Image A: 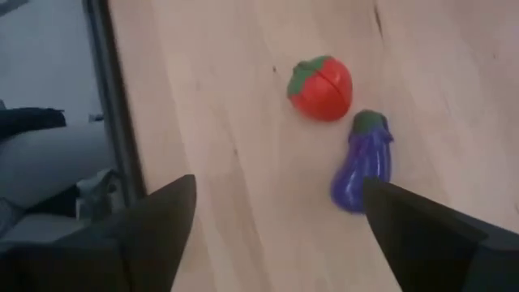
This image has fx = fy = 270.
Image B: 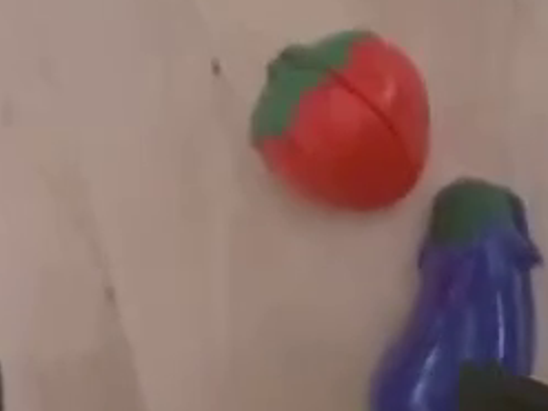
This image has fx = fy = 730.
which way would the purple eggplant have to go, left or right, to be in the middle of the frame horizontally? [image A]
left
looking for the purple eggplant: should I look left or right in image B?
right
